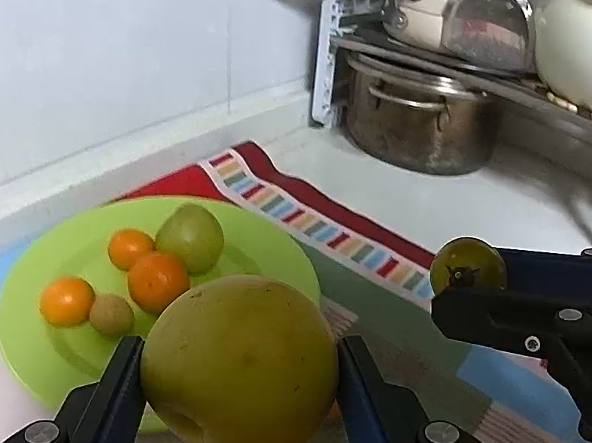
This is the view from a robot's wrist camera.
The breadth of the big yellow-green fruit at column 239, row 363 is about 0.045 m.
